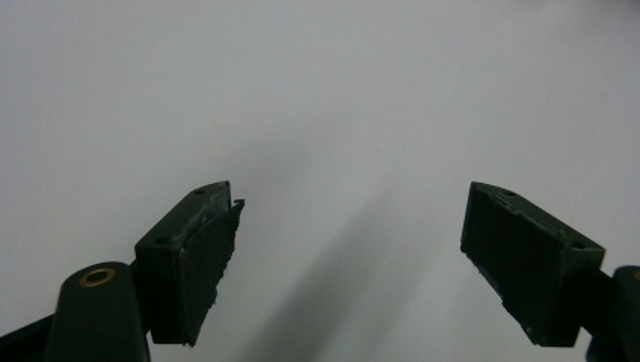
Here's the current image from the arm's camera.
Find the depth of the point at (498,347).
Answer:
145 mm
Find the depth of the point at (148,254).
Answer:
66 mm
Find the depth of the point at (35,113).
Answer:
178 mm
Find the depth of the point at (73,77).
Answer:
193 mm
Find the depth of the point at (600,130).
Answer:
218 mm
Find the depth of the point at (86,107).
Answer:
184 mm
